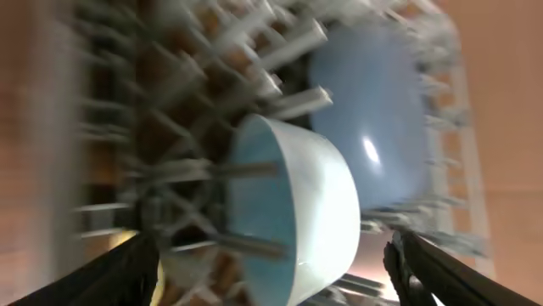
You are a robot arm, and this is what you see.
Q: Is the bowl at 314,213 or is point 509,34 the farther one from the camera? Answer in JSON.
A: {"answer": "point 509,34"}
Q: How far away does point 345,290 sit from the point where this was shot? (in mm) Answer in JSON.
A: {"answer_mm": 252}
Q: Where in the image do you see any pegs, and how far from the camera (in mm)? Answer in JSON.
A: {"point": [288, 42], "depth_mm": 250}
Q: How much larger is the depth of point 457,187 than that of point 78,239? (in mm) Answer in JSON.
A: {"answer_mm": 254}
